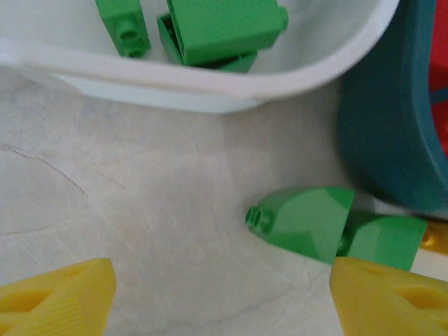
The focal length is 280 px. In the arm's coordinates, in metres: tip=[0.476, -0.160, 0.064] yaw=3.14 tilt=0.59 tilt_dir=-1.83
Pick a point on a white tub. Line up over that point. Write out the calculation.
White tub: at (210, 81)
Going straight down, the gripper lands at: (207, 251)
Error right in the picture ≈ -0.008 m
Error up in the picture ≈ 0.055 m
Picture right, in the arm's axes = (cos(yaw), sin(yaw)) = (cos(3.14), sin(3.14)) = (-1.000, 0.002)
Picture up, in the arm's axes = (-sin(yaw), cos(yaw)) = (-0.002, -1.000)
Move = error right × picture right + error up × picture up = -0.008 × (-1.000, 0.002) + 0.055 × (-0.002, -1.000) = (0.008, -0.055) m
Goal = tip + move = (0.476, -0.160) + (0.008, -0.055) = (0.484, -0.215) m
Length of the move = √(0.008² + (-0.055)²) = 0.056 m
Lined up before moving (within 0.02 m)? 0.056 ≥ 0.02, so no
